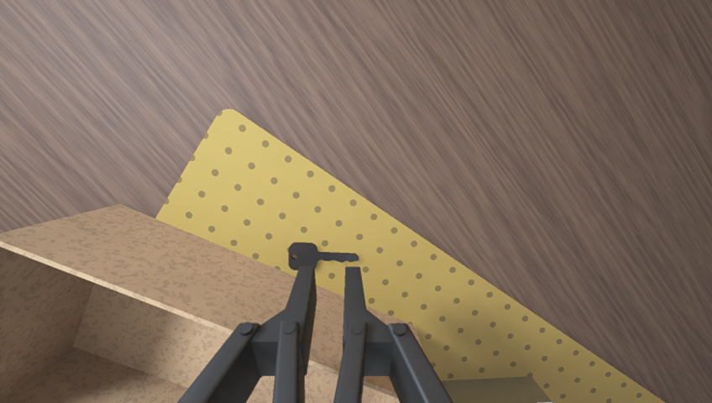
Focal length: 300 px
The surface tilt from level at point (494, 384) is 90 degrees.
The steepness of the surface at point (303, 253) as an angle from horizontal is 0 degrees.
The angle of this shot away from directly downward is 10 degrees.
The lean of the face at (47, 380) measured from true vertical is 0 degrees.
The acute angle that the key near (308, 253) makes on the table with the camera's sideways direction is 3 degrees.
